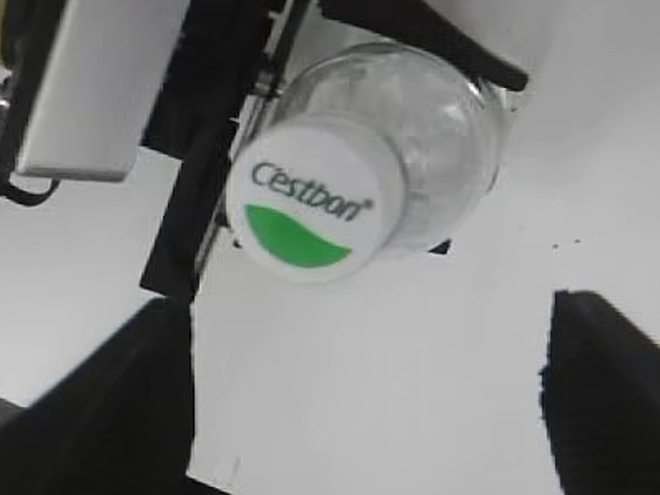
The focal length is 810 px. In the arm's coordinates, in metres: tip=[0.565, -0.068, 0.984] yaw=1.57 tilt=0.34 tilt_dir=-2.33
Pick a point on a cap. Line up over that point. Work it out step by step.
Cap: pixel (313, 198)
Where the gripper would land: (459, 208)
Offset right in the image: about -0.018 m
Offset up in the image: about 0.017 m
Image right, in the arm's axes = (cos(yaw), sin(yaw)) = (cos(1.57), sin(1.57)) = (0.001, 1.000)
Image up, in the arm's axes = (-sin(yaw), cos(yaw)) = (-1.000, 0.001)
Move = offset right * image right + offset up * image up = -0.018 * (0.001, 1.000) + 0.017 * (-1.000, 0.001) = (-0.017, -0.018) m
Target = tip + move = (0.565, -0.068) + (-0.017, -0.018) = (0.548, -0.086) m
Length of the move = sqrt((-0.017)^2 + (-0.018)^2) = 0.025 m
Already lined up (within 0.02 m)? 0.025 >= 0.02, so no
